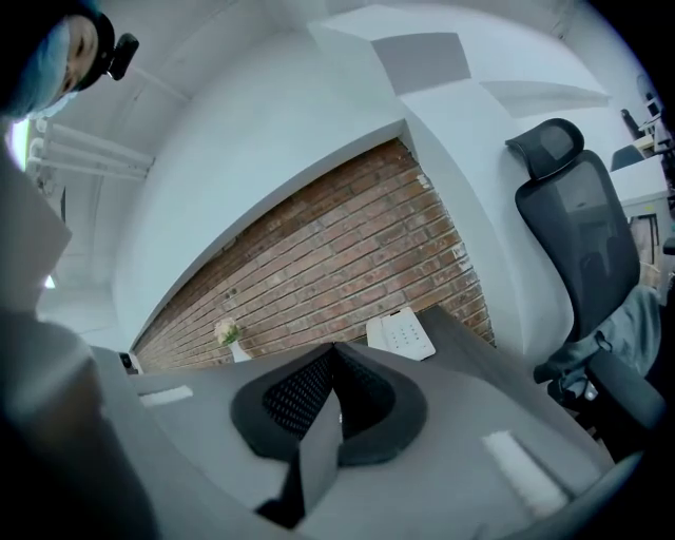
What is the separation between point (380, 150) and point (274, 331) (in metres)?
1.021

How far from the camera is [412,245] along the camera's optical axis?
60.5cm

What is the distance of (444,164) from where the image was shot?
1.382ft

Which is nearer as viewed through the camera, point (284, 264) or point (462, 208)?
point (462, 208)

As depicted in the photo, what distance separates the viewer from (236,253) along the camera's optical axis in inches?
31.64

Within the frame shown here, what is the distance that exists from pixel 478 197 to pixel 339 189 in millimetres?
527

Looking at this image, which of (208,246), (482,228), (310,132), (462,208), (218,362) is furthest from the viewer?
(218,362)

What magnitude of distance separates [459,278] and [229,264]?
1.162m

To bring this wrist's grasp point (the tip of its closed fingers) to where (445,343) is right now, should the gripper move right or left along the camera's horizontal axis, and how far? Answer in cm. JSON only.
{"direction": "right", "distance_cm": 30.3}

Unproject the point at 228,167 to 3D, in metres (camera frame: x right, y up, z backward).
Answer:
(-0.515, 0.481, -0.603)

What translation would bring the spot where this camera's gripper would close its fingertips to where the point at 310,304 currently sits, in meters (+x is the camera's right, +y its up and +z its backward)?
(-0.110, -0.118, -0.613)

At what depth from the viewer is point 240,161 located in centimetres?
58.8

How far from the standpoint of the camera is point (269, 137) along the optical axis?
0.555m

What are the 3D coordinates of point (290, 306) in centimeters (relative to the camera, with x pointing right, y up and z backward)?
(-22.0, -18.9, -74.4)

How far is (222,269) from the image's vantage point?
2.753 feet

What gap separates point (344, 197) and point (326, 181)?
0.382 feet

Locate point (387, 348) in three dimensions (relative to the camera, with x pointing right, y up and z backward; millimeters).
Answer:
(149, -235, -419)

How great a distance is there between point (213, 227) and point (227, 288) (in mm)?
376

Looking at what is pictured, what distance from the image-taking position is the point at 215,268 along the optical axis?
0.852 m

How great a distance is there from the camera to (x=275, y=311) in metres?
0.765

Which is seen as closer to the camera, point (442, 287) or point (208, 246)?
point (442, 287)

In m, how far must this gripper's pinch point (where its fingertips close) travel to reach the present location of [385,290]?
0.578

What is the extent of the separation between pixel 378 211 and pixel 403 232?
5.35 inches

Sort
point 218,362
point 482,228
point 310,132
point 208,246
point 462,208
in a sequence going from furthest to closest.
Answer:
1. point 218,362
2. point 208,246
3. point 310,132
4. point 462,208
5. point 482,228

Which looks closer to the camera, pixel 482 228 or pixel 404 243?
pixel 482 228

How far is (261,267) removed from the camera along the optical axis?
77.0 cm

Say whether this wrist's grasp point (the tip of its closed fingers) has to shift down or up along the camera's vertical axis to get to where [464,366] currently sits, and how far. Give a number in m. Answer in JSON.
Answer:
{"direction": "down", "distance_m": 0.160}
